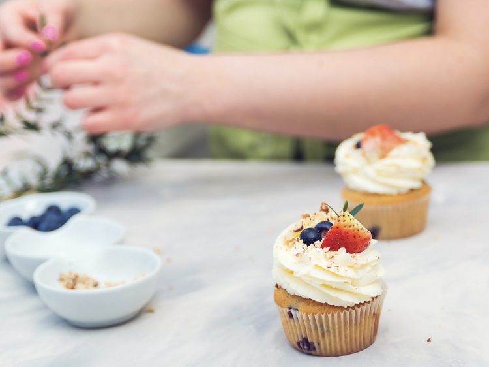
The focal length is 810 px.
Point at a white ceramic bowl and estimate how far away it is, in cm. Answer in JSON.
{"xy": [105, 297], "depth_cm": 52.0}
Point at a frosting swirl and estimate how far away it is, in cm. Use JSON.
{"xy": [325, 268], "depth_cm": 48.8}
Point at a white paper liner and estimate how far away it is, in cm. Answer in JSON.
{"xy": [333, 328], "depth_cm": 49.2}
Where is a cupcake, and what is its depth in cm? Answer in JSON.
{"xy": [328, 283], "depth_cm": 48.8}
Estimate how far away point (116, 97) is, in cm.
74.5
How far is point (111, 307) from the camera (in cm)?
52.6
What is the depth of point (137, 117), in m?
0.755
